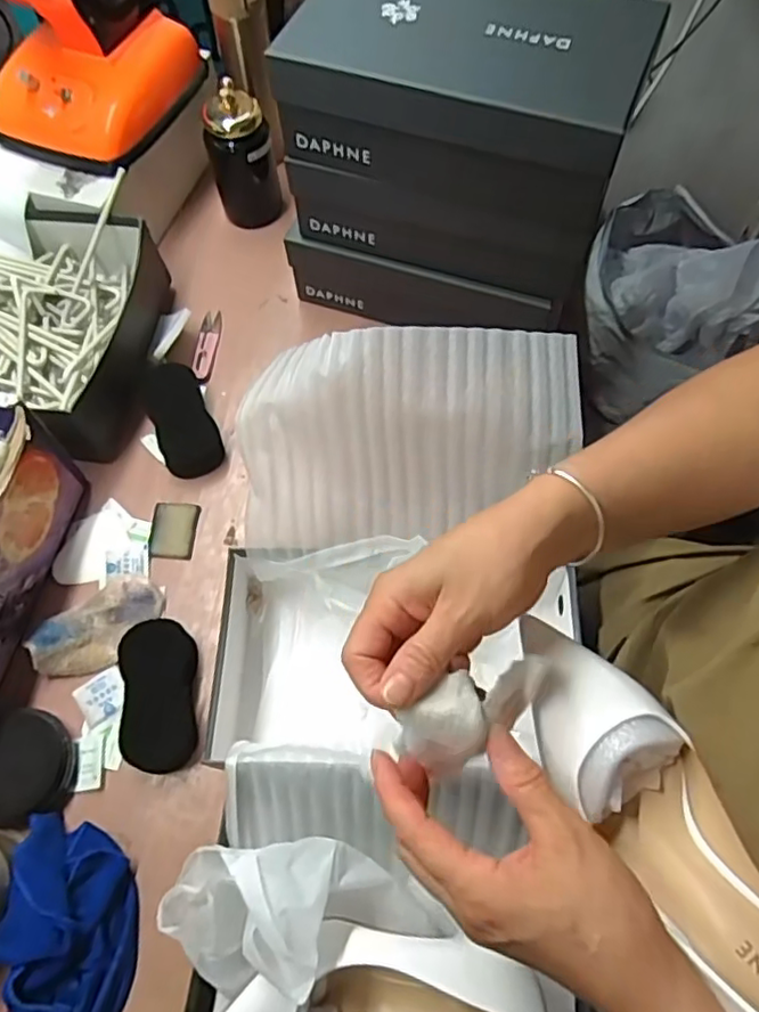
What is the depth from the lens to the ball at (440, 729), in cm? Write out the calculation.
Opposite edges: (448, 673), (448, 775)
Real span parallel to the image plane ≈ 5.0 cm
Apparent span = 775 - 673 = 102 px
Focal length ≈ 670 px
Depth = focal length · real span / apparent span = 670 · 5.0 / 102 = 32.8 cm
